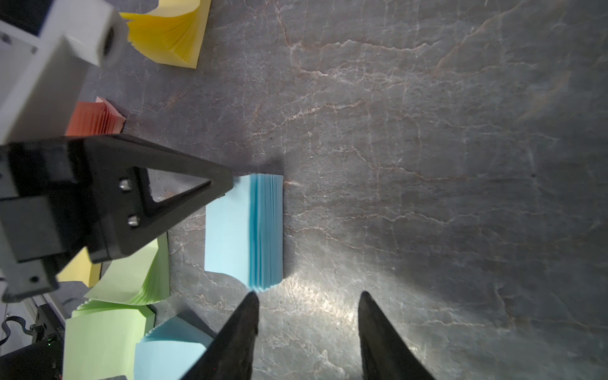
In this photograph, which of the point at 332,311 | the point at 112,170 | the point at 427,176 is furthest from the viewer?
the point at 332,311

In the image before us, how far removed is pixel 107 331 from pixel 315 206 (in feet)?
0.887

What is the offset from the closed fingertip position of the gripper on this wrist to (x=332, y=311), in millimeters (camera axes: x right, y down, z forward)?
(18, 31, 52)

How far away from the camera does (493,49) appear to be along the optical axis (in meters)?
0.114

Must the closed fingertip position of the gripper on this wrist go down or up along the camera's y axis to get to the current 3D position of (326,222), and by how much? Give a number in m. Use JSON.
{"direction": "up", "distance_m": 0.026}

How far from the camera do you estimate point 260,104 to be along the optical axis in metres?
0.183

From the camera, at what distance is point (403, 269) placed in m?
0.129

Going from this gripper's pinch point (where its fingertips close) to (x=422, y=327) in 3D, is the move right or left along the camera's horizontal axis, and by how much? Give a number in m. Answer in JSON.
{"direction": "right", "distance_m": 0.067}

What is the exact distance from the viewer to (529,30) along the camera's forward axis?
108mm

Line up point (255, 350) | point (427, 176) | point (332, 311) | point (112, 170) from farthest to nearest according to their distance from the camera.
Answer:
point (255, 350) > point (332, 311) > point (427, 176) > point (112, 170)

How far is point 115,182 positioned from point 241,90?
0.124 meters

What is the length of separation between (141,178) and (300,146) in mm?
102

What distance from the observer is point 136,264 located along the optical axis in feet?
0.734

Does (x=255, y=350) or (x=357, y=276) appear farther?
(x=255, y=350)

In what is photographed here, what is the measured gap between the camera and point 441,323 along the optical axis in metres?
0.120

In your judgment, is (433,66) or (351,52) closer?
(433,66)

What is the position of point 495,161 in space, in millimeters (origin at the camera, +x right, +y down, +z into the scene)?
(100, -11, 112)

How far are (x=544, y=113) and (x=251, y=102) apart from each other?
0.188 meters

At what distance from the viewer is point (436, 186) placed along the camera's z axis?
0.405 feet

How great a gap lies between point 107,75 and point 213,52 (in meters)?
0.224

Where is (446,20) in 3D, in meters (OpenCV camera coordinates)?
(0.082, -0.090, 0.124)

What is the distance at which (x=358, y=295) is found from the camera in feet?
0.460

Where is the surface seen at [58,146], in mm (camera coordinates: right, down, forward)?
(-108, -15, 93)

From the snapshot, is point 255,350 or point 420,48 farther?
point 255,350

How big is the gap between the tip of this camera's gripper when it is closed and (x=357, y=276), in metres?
0.057

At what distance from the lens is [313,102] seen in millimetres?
161

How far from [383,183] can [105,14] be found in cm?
16.3
